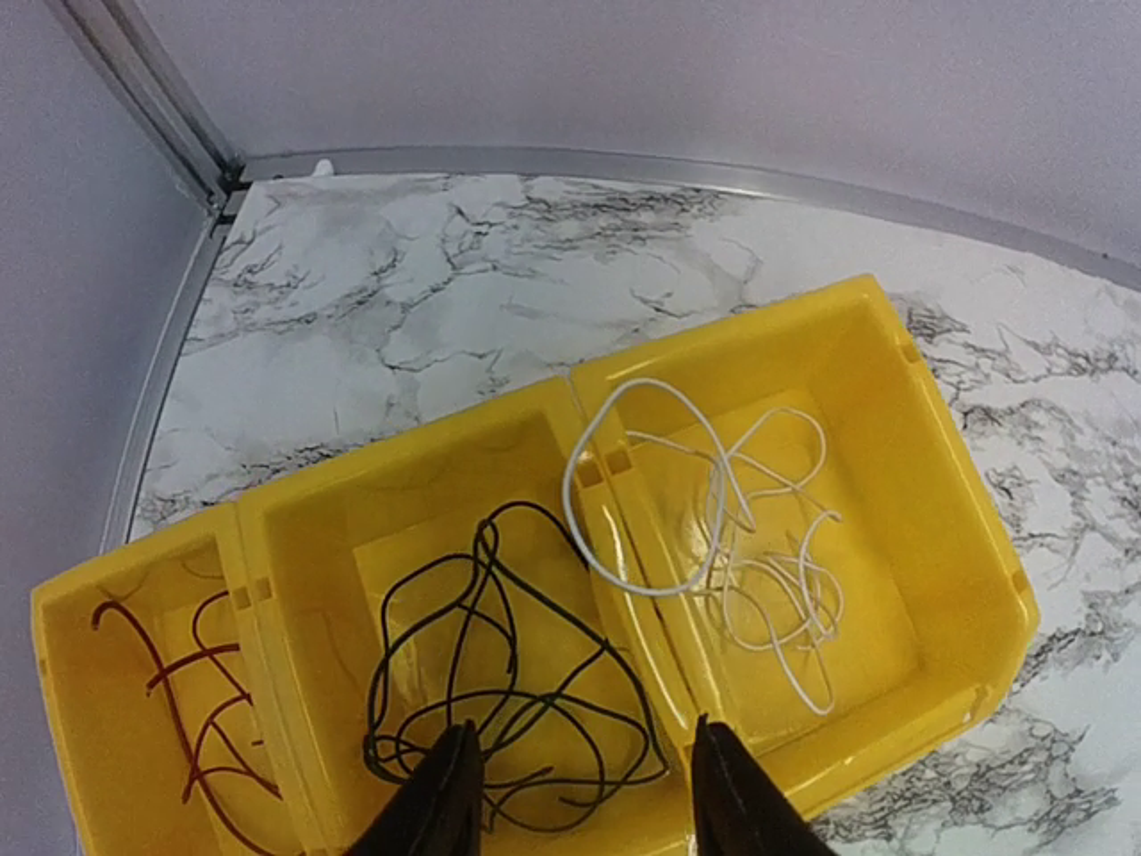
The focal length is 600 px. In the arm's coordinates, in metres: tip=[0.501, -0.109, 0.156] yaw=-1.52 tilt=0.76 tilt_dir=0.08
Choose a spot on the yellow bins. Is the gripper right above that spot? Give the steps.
Yellow bins: at (945, 571)
Going straight down, the gripper lands at: (600, 685)
Error right in the image ≈ 0.134 m
Error up in the image ≈ 0.033 m
Image right, in the arm's axes = (cos(yaw), sin(yaw)) = (cos(-1.52), sin(-1.52)) = (0.051, -0.999)
Image up, in the arm's axes = (-sin(yaw), cos(yaw)) = (0.999, 0.051)
Move = error right × image right + error up × image up = 0.134 × (0.051, -0.999) + 0.033 × (0.999, 0.051) = (0.040, -0.132) m
Goal = tip + move = (0.501, -0.109) + (0.040, -0.132) = (0.541, -0.241) m
Distance to move = √(0.040² + (-0.132)²) = 0.138 m
Lined up (within 0.02 m)? 0.138 ≥ 0.02, so no
